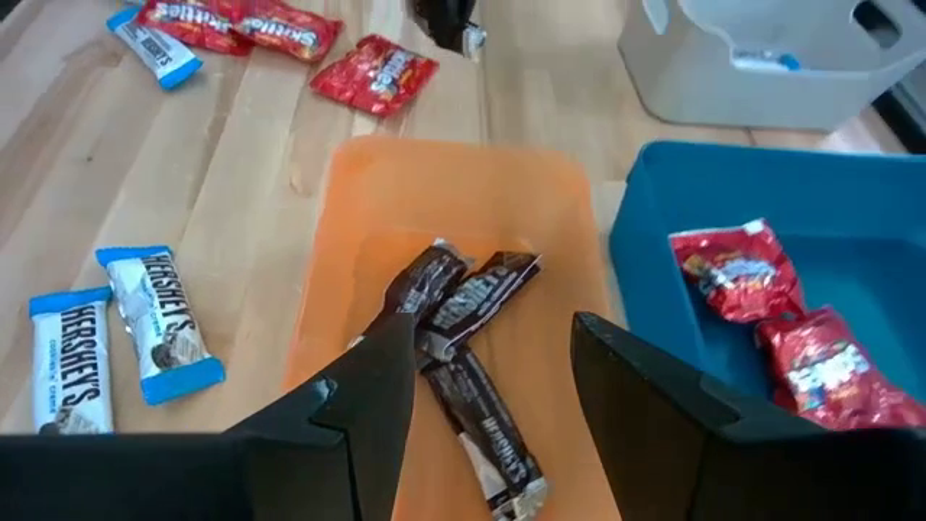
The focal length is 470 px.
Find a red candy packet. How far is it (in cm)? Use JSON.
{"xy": [834, 390], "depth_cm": 24.2}
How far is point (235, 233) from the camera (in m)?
0.275
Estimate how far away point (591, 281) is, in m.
0.213
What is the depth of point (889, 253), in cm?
31.8
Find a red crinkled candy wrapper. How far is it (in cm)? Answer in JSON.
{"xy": [381, 74], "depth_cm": 35.6}
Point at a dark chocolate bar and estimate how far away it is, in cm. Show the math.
Position in the image: (489, 287)
Edges: (460, 284), (492, 316)
Apparent span = sqrt((492 - 460)^2 + (316 - 284)^2) = 45 px
Real span ≈ 2.4 cm
Distance = focal length * real span / apparent span = 470 * 2.4 / 45 = 25.1 cm
